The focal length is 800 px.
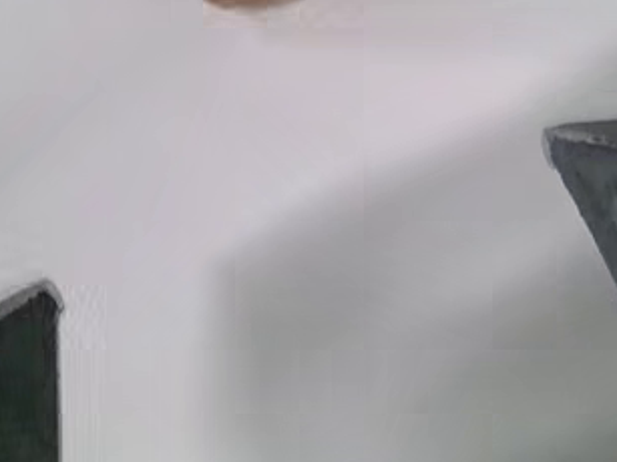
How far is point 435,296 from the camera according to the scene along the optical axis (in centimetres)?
13.2

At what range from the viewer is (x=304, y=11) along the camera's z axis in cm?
17.1

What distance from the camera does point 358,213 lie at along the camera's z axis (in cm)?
14.3

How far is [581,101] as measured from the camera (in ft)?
0.465

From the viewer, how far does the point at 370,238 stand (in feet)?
0.460

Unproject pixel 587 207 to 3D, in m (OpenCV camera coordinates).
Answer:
(0.034, -0.003, 0.100)

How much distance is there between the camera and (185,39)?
172 mm

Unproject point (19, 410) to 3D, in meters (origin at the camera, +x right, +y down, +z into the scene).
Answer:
(-0.032, 0.020, 0.087)

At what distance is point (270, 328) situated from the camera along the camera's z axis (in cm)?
13.5

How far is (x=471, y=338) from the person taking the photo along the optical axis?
0.418 ft

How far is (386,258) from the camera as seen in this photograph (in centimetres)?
13.8
